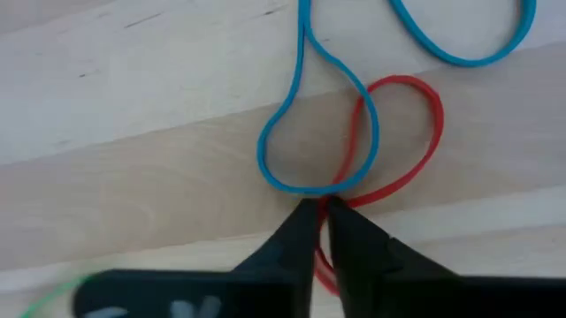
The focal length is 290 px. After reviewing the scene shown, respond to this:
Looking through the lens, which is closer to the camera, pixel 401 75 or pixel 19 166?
pixel 401 75

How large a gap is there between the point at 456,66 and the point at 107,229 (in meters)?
0.132

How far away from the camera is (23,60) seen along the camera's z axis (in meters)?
0.096

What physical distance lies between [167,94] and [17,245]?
0.307ft

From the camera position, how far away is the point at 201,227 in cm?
10.4

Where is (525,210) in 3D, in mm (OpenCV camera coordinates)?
(75, 15, 88)

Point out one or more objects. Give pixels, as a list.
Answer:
- thin red band [416, 140]

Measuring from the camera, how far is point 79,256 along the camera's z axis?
4.48 inches

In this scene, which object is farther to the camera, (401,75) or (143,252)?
(143,252)

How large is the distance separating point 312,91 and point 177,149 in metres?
0.049

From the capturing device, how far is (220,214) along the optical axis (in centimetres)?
10.1

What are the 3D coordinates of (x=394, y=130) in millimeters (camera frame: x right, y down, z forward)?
(33, -10, 87)

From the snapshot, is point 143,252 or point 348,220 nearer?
point 348,220

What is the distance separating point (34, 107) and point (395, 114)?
0.123 metres

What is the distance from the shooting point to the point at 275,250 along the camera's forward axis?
6.6 centimetres

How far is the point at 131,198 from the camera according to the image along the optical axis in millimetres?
104

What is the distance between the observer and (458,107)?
8.3cm

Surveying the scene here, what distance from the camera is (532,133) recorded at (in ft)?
0.271
